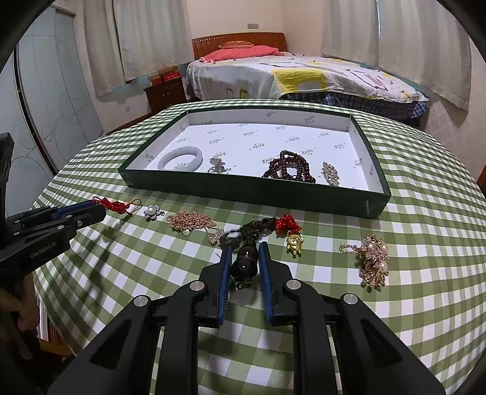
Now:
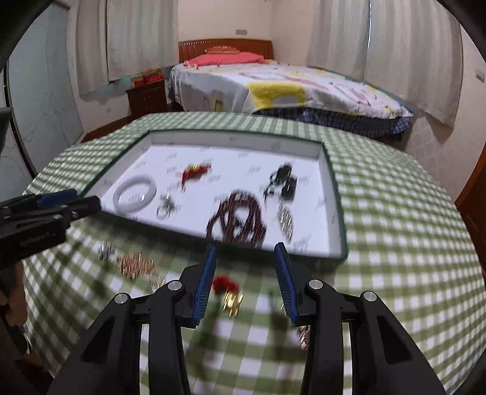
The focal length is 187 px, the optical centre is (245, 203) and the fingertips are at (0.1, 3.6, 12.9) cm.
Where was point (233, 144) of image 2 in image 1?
[268, 121]
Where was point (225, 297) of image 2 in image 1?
[287, 240]
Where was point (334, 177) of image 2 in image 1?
[367, 140]
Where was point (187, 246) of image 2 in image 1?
[244, 199]
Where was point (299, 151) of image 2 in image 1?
[331, 124]
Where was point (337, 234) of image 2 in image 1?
[377, 181]
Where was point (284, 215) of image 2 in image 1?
[328, 171]
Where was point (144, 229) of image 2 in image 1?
[196, 188]
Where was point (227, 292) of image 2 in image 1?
[288, 235]
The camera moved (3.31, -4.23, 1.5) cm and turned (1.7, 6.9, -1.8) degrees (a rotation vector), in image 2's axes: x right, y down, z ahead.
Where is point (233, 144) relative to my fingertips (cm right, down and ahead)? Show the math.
In image 1: (268, 121)
Lens distortion: too large to triangulate
Depth ≈ 31.1 cm
Right of the camera ≈ -2.1 cm
Down from the camera ≈ -10.1 cm
From the fingertips = (right, down, depth) − fingertips = (-2.1, -10.1, 31.1) − (0.1, 3.6, 12.9) = (-2.2, -13.7, 18.2) cm
Would the fingertips close on that exact spot? no
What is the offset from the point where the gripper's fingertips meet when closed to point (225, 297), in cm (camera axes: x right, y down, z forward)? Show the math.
In image 1: (287, 240)
Lens distortion: too large to triangulate
Depth ≈ 14.1 cm
Right of the camera ≈ -1.7 cm
Down from the camera ≈ 7.9 cm
From the fingertips = (right, down, depth) − fingertips = (-1.7, 7.9, 14.1) − (0.1, 3.6, 12.9) = (-1.8, 4.3, 1.2) cm
Would the fingertips close on that exact spot? no
